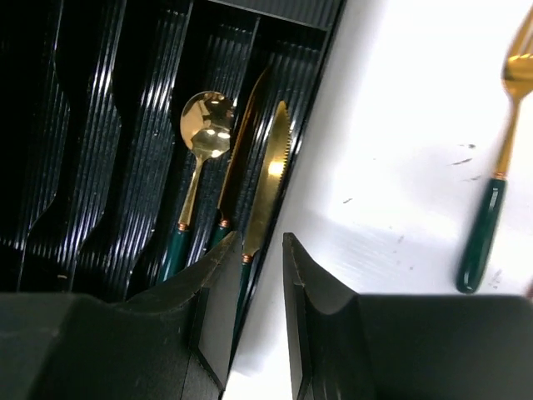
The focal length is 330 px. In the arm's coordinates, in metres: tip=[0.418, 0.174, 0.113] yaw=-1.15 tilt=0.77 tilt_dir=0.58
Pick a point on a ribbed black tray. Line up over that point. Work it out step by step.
Ribbed black tray: at (101, 75)
Going straight down, the gripper lands at: (275, 221)
Error right in the image ≈ -0.137 m
Error up in the image ≈ 0.098 m
Image right, in the arm's axes = (cos(yaw), sin(yaw)) = (cos(-1.15), sin(-1.15)) = (0.408, -0.913)
Image up, in the arm's axes = (-sin(yaw), cos(yaw)) = (0.913, 0.408)
Move = error right × image right + error up × image up = -0.137 × (0.408, -0.913) + 0.098 × (0.913, 0.408) = (0.034, 0.165) m
Goal = tip + move = (0.418, 0.174) + (0.034, 0.165) = (0.452, 0.339) m
Length of the move = √(0.034² + 0.165²) = 0.168 m
Lined up before moving (within 0.02 m)? 0.168 ≥ 0.02, so no
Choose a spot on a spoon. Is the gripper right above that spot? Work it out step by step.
Spoon: at (206, 121)
Going straight down, the gripper lands at: (275, 221)
Error right in the image ≈ -0.044 m
Error up in the image ≈ 0.060 m
Image right, in the arm's axes = (cos(yaw), sin(yaw)) = (cos(-1.15), sin(-1.15)) = (0.408, -0.913)
Image up, in the arm's axes = (-sin(yaw), cos(yaw)) = (0.913, 0.408)
Move = error right × image right + error up × image up = -0.044 × (0.408, -0.913) + 0.060 × (0.913, 0.408) = (0.037, 0.065) m
Goal = tip + move = (0.418, 0.174) + (0.037, 0.065) = (0.455, 0.239) m
Length of the move = √(0.037² + 0.065²) = 0.075 m
Lined up (within 0.02 m)? 0.075 ≥ 0.02, so no
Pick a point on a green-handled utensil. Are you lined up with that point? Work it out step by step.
Green-handled utensil: at (517, 78)
Going straight down, the gripper lands at: (275, 221)
Error right in the image ≈ 0.148 m
Error up in the image ≈ 0.088 m
Image right, in the arm's axes = (cos(yaw), sin(yaw)) = (cos(-1.15), sin(-1.15)) = (0.408, -0.913)
Image up, in the arm's axes = (-sin(yaw), cos(yaw)) = (0.913, 0.408)
Move = error right × image right + error up × image up = 0.148 × (0.408, -0.913) + 0.088 × (0.913, 0.408) = (0.141, -0.099) m
Goal = tip + move = (0.418, 0.174) + (0.141, -0.099) = (0.559, 0.075) m
Length of the move = √(0.141² + (-0.099)²) = 0.172 m
Lined up (within 0.02 m)? 0.172 ≥ 0.02, so no
